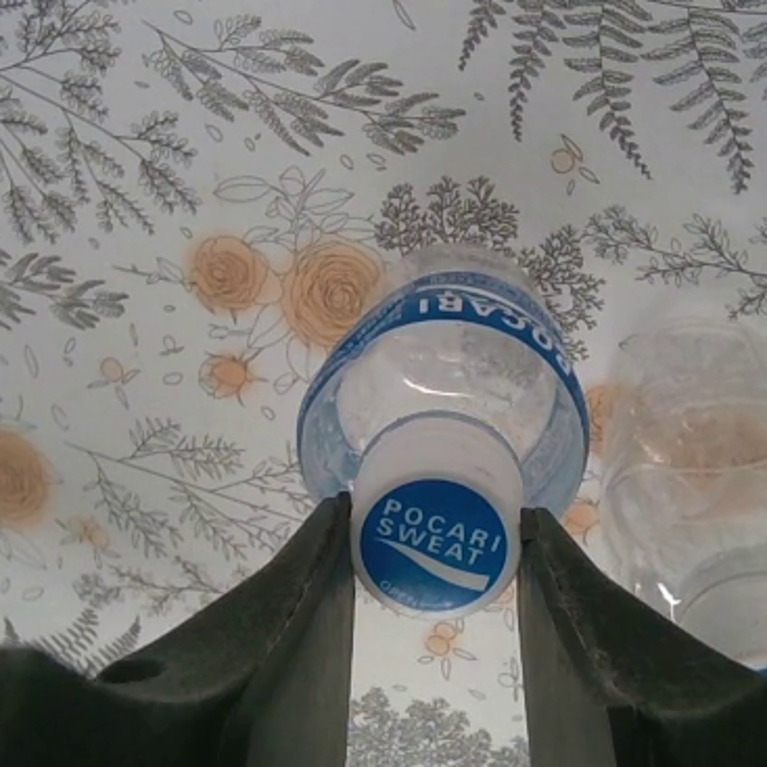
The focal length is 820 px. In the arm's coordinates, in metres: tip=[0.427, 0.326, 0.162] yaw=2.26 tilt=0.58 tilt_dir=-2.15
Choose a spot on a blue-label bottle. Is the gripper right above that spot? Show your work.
Blue-label bottle: at (444, 364)
Spot straight below the gripper: (441, 520)
Offset right in the image ~ -0.004 m
Offset up in the image ~ 0.022 m
Image right, in the arm's axes = (cos(yaw), sin(yaw)) = (cos(2.26), sin(2.26)) = (-0.636, 0.772)
Image up, in the arm's axes = (-sin(yaw), cos(yaw)) = (-0.772, -0.636)
Move = offset right * image right + offset up * image up = -0.004 * (-0.636, 0.772) + 0.022 * (-0.772, -0.636) = (-0.014, -0.017) m
Target = tip + move = (0.427, 0.326) + (-0.014, -0.017) = (0.413, 0.309) m
Distance to move = sqrt((-0.014)**2 + (-0.017)**2) = 0.022 m
Lined up (within 0.02 m)? 0.022 >= 0.02, so no
